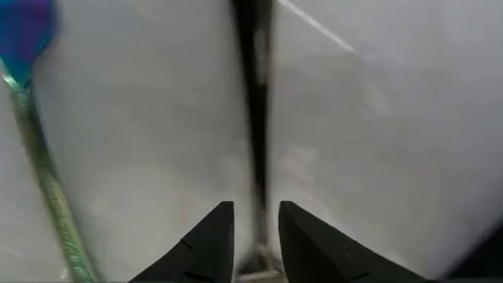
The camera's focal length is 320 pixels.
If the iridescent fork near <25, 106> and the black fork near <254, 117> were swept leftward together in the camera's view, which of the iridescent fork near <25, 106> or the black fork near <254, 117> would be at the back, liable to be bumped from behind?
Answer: The black fork.
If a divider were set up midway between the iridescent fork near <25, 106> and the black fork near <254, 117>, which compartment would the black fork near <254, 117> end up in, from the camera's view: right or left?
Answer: Right.
